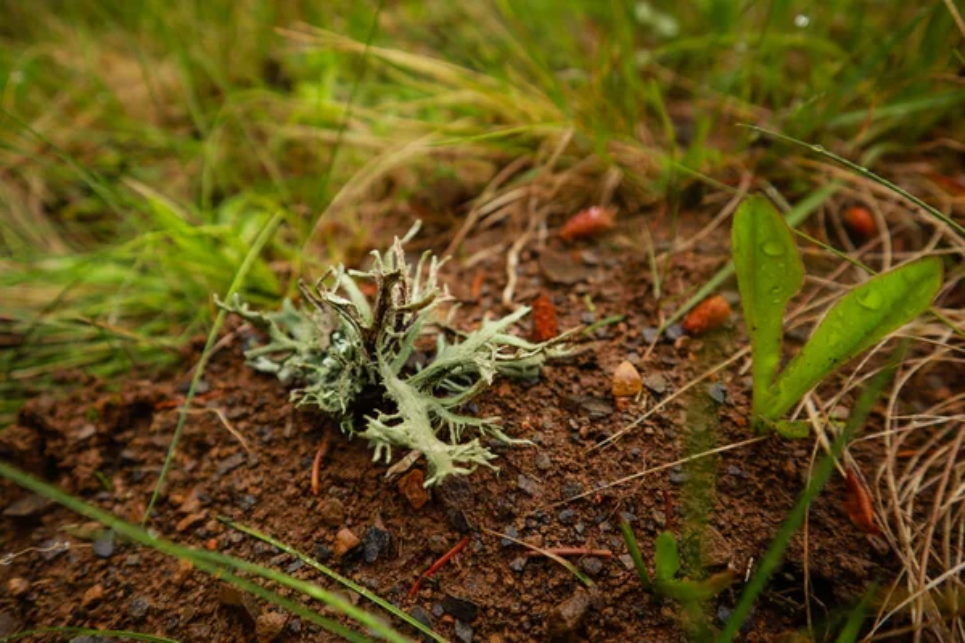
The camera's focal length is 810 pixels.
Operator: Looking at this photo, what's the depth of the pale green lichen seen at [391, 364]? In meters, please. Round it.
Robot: Around 0.17 m.
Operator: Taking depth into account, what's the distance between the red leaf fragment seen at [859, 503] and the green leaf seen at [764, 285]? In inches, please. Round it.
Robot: Around 2 in.
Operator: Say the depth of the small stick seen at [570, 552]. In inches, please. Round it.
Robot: Around 6 in.
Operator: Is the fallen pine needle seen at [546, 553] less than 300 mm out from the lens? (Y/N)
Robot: Y.
